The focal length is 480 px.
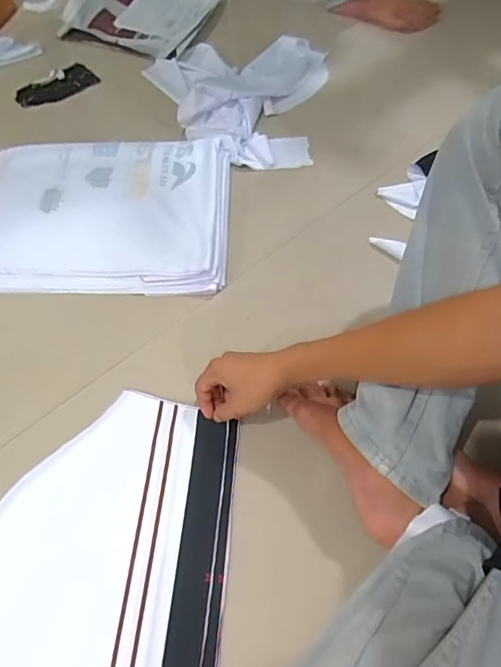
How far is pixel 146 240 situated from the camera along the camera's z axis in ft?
2.40

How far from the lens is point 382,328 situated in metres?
0.45

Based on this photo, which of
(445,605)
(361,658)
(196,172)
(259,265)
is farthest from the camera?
(196,172)

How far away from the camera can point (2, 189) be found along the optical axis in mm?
812

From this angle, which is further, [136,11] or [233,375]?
[136,11]

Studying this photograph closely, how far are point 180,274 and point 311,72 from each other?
1.814 feet

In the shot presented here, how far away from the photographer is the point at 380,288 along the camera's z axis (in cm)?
70.3

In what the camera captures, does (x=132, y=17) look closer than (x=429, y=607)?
No

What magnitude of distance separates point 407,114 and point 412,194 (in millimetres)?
192

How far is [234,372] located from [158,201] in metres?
0.36

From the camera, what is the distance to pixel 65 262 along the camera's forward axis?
2.395ft

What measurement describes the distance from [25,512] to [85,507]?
0.07 m

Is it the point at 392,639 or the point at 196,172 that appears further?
the point at 196,172

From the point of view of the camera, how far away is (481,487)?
1.607ft

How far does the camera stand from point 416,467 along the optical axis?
1.510 feet

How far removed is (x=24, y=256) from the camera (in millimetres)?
737

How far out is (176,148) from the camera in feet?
2.65

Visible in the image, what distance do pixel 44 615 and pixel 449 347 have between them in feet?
1.67

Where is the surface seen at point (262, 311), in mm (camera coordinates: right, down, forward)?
(19, -31, 674)

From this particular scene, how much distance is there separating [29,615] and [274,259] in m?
0.54

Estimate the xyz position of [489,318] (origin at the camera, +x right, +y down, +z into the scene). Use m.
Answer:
(0.197, -0.013, 0.381)

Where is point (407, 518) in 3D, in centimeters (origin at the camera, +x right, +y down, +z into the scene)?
(15.9, 18.6, 46.8)

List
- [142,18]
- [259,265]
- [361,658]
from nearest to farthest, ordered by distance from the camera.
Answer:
[361,658] < [259,265] < [142,18]
